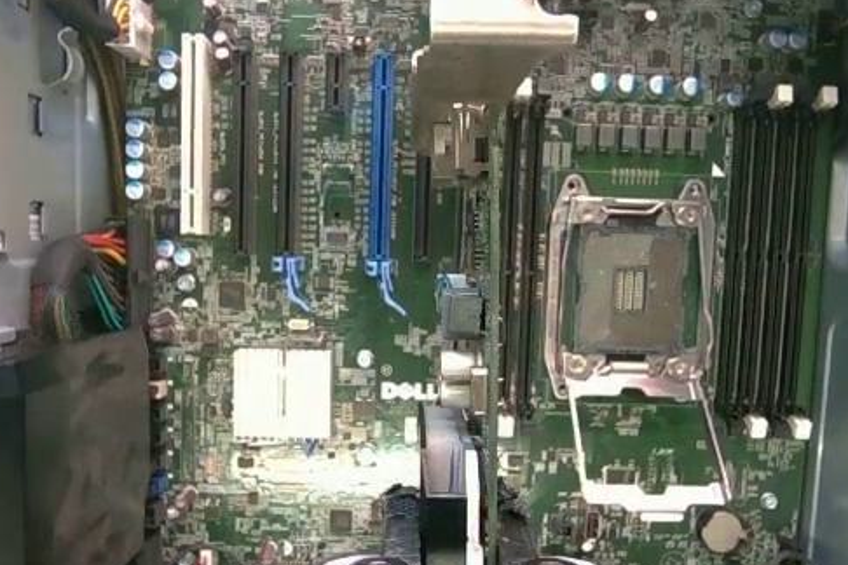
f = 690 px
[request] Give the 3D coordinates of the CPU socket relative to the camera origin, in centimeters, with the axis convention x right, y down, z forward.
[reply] (9.8, -2.0, 31.4)
